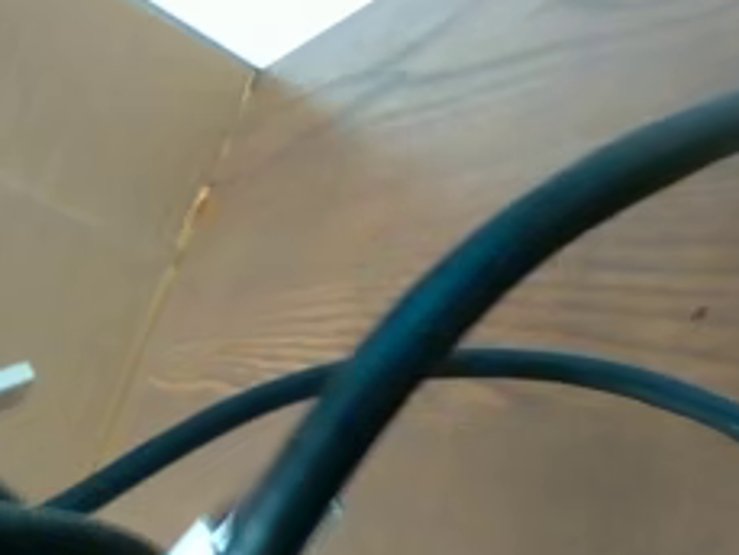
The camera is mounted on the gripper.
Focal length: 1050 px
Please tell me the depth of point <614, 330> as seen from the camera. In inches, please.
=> 17.3 inches
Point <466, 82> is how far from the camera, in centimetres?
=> 66.2 centimetres
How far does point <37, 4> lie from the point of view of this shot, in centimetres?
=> 96.0 centimetres
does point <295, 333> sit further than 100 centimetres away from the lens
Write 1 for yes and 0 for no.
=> 0
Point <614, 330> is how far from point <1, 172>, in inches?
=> 26.1 inches
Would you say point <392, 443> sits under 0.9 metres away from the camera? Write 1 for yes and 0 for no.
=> 1
